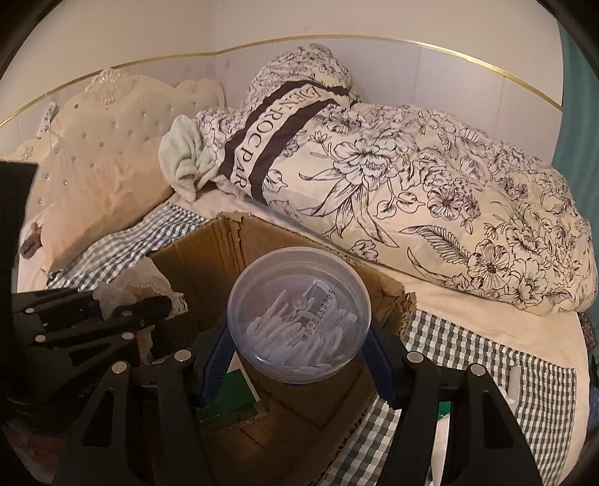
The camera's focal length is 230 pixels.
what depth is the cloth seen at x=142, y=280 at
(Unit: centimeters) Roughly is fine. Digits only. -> 13
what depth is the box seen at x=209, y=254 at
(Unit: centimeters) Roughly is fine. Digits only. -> 26
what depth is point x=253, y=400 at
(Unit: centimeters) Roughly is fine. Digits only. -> 17
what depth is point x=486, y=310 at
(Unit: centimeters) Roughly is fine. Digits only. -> 32
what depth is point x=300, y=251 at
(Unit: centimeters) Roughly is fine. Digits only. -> 11
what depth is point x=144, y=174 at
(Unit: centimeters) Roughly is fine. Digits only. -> 52
